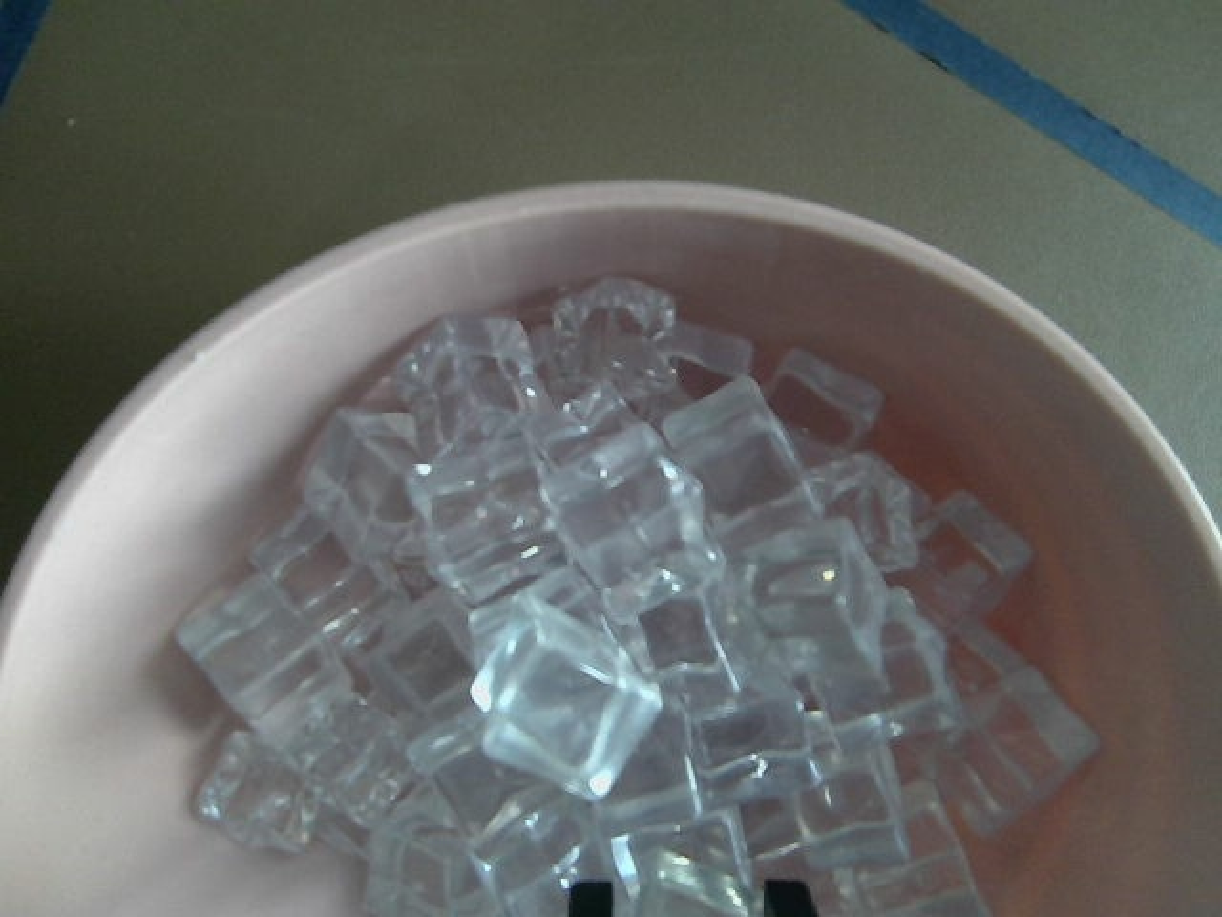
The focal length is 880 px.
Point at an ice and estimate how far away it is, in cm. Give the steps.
Position in the image: (569, 707)
Edges: (488, 660), (633, 747)
Size in the image = sqrt((633 - 488)^2 + (747 - 660)^2) = 169 px
True size: about 2.7 cm
Distance = focal length * true size / size in the image = 880 * 2.7 / 169 = 14.1 cm
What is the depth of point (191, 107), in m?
0.209
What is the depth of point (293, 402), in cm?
15.9
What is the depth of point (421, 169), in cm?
21.3
